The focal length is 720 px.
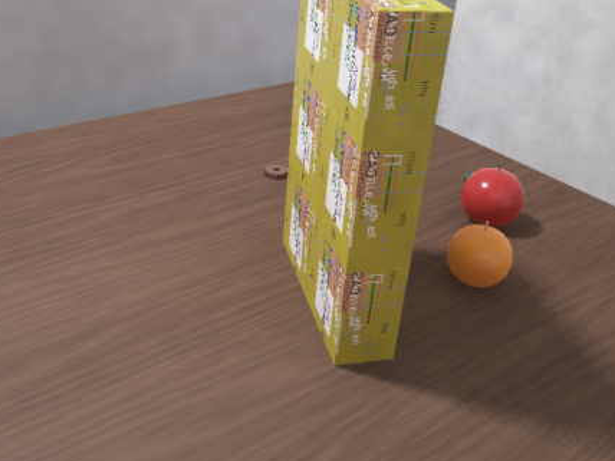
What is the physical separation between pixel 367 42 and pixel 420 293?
0.312 m

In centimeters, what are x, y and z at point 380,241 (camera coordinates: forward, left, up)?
(57.0, -5.8, -0.9)

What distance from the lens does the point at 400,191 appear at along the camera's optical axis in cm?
55.0

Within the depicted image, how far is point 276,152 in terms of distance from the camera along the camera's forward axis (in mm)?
995

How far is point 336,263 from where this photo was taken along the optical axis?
600 mm

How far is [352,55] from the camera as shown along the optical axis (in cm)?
52.8

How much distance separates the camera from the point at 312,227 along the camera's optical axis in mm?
669

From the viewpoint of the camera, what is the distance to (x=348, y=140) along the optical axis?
0.551 metres

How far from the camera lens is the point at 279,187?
35.70 inches

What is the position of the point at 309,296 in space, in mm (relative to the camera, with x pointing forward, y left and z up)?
(695, -3, -63)

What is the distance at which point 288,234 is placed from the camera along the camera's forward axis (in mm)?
768

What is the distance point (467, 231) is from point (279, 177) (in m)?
0.285

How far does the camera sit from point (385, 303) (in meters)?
0.605

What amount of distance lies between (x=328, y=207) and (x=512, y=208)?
303 millimetres

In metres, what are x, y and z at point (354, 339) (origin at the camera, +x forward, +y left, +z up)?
(0.617, -0.040, -0.093)
